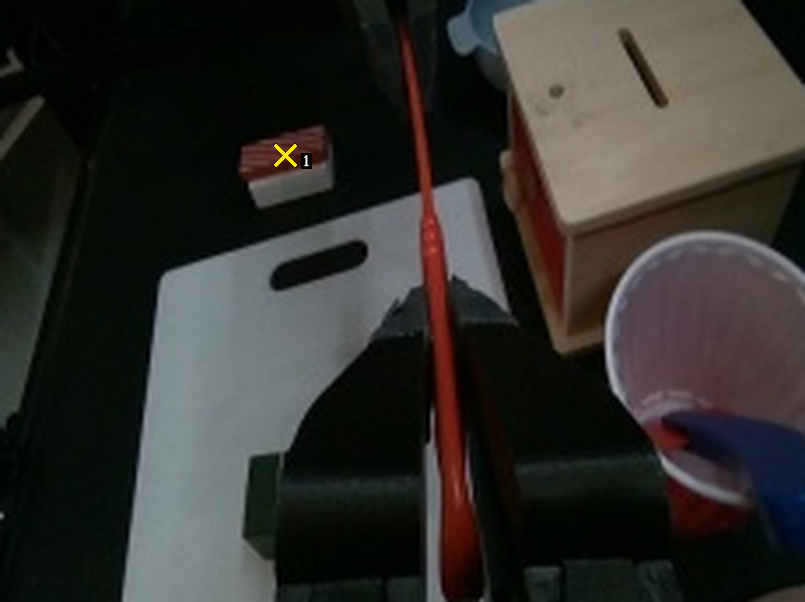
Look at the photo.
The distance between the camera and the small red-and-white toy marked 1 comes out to 466mm.
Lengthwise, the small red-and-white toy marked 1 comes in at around 77mm.
